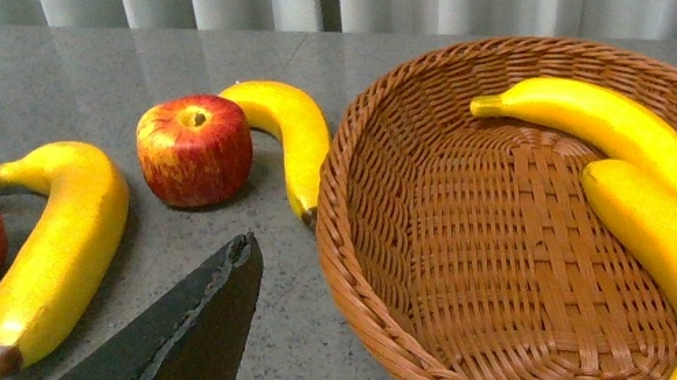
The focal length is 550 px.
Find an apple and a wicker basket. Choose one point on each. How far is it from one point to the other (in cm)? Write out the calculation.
Apple: pixel (193, 137), depth ≈ 33.7 cm
Wicker basket: pixel (472, 269), depth ≈ 29.5 cm
Gap across the image ≈ 18.3 cm
Depth gap = 33.7 − 29.5 = 4.2 cm
Straight-line distance = √(gap across the image² + depth gap²) = √(18.3² + 4.2²) = 18.8 cm
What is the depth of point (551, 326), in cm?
26.4
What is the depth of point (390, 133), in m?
0.360
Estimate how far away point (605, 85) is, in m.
0.416
